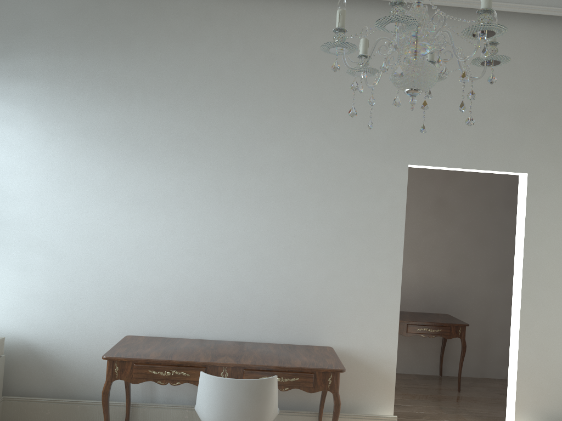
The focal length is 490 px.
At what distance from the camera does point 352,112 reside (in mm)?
1620

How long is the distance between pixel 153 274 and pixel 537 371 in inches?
114

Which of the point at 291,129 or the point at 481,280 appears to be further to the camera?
the point at 481,280

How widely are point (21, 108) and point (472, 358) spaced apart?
4.86m

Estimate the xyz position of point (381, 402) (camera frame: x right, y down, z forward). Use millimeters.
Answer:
(731, 1397, 3533)

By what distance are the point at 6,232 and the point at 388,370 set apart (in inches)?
114

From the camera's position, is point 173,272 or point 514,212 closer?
point 173,272

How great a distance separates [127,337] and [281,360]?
109cm

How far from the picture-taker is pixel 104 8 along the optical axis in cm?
351

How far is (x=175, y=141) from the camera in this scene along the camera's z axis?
3509 millimetres

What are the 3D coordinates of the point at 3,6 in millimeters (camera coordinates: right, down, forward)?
(-1979, -1458, 3472)

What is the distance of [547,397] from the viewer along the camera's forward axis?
359 centimetres

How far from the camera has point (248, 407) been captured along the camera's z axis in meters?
2.46

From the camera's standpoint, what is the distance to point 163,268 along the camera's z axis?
3481 mm

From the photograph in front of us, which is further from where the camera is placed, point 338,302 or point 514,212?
point 514,212

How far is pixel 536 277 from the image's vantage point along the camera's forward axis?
3.61 meters

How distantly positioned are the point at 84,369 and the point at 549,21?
426 centimetres

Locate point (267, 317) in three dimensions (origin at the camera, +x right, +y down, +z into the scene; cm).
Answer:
(-10, 77, 351)

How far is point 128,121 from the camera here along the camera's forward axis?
3496mm

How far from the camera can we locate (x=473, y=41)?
3.63 metres

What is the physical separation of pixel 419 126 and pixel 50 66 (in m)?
2.70
